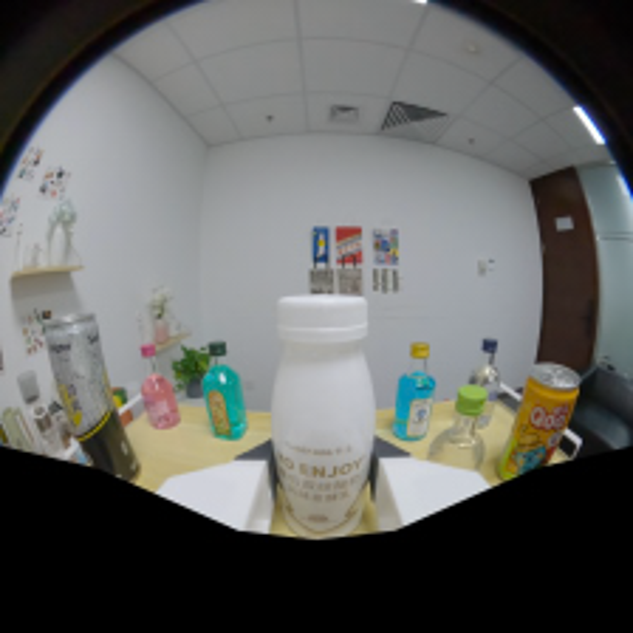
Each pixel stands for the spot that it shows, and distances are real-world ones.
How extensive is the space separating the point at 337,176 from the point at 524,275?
214.8 cm

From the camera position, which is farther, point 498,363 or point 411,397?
point 498,363

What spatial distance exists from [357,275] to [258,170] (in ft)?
4.008

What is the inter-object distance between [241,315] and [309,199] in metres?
1.088

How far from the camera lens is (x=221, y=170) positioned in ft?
5.804

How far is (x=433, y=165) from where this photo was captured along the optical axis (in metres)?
1.741

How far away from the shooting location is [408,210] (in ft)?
5.947

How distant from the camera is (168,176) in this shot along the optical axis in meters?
1.238

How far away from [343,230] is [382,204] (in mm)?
405

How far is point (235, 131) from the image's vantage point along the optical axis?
1.570m

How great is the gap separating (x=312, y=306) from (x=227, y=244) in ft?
6.602

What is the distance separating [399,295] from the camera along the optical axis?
191.7 centimetres

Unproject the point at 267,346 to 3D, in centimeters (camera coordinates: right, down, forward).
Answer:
(-40.7, 23.0, 199.5)

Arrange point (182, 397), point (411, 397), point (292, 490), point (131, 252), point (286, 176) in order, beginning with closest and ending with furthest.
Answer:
point (292, 490)
point (411, 397)
point (131, 252)
point (182, 397)
point (286, 176)

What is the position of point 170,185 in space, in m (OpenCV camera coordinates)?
(-1.008, -0.923, 1.297)

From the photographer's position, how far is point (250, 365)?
6.643ft

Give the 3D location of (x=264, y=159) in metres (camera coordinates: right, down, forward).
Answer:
(-0.447, -1.355, 1.757)

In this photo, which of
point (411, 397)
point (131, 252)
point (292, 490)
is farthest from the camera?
point (131, 252)

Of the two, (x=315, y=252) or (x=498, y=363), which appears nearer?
(x=315, y=252)

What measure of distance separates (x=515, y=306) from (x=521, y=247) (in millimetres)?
649

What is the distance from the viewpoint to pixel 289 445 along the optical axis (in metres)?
0.098

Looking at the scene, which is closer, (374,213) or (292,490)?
(292,490)

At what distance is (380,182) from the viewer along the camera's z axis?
1.781m
